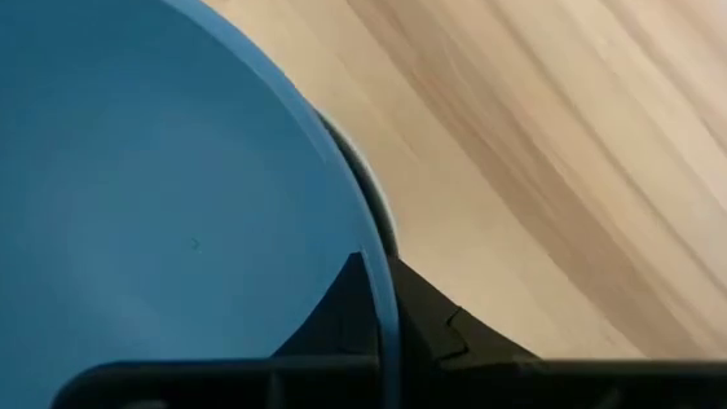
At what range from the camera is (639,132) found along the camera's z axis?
200 millimetres

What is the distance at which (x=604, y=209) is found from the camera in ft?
0.675

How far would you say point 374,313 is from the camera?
0.243ft

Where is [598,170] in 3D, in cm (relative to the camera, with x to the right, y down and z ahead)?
(11.1, -1.6, 20.4)

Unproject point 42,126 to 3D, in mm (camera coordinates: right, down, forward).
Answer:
(-94, -23, 117)

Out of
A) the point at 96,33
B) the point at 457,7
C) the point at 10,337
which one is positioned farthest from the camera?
the point at 457,7

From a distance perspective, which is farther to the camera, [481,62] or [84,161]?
[481,62]

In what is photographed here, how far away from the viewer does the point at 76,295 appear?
13.2 cm

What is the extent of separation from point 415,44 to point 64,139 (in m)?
0.152

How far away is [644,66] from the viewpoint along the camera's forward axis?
196 mm

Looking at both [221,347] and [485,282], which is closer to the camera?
[221,347]

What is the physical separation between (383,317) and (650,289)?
18.8cm

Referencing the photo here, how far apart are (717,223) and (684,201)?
0.060ft

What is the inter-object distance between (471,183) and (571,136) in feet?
0.167

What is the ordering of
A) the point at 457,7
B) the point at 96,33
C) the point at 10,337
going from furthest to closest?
the point at 457,7 → the point at 10,337 → the point at 96,33

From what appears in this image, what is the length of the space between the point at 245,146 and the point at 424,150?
0.115m

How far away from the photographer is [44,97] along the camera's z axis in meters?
0.113

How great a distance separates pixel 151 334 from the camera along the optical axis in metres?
0.134

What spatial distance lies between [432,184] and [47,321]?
0.541 feet

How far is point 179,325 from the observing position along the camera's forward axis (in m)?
0.133

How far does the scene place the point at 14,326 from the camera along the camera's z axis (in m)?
0.130

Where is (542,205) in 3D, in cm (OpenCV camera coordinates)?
(8.7, 0.0, 20.8)
